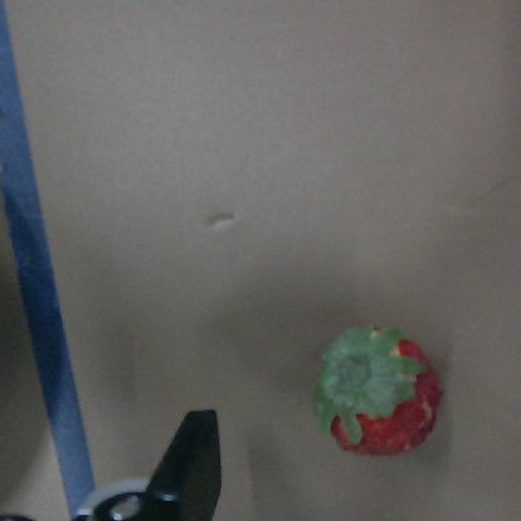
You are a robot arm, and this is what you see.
Prompt: Tell me how wide the strawberry seen at (375,402) is. (Unit: cm)
Response: 3.0 cm.

Prompt: Looking at this photo, what's the depth of the strawberry seen at (375,402)? (Unit: cm)
Response: 14.2 cm.

